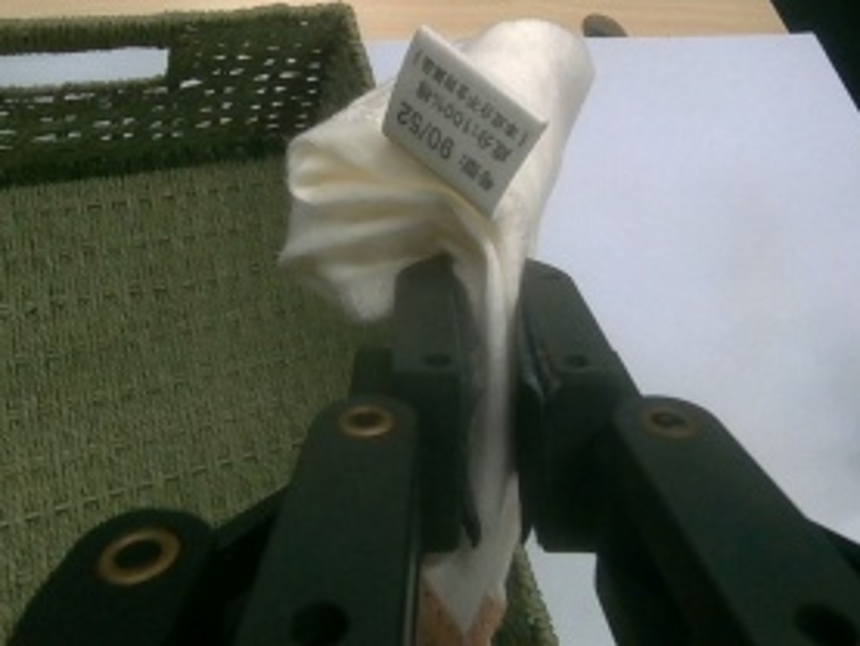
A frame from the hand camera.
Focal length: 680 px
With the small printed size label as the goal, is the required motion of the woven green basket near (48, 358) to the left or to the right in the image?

right

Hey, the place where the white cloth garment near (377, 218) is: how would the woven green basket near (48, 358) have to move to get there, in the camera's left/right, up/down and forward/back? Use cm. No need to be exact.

17 right; 5 up; 22 back

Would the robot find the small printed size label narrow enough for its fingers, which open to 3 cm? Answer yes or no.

yes

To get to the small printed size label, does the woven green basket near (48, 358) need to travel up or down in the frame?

up

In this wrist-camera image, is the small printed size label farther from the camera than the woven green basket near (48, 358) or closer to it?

closer

